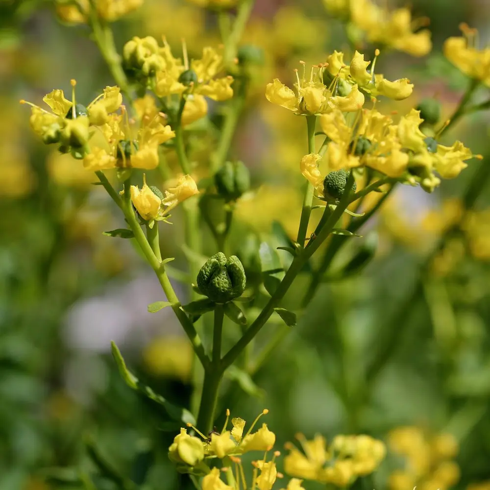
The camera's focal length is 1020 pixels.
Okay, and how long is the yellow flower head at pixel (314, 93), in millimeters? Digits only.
17
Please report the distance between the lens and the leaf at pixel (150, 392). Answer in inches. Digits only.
7.0
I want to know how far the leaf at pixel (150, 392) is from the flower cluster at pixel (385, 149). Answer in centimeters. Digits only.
5.8
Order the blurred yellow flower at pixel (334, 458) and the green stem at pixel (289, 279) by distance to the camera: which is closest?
green stem
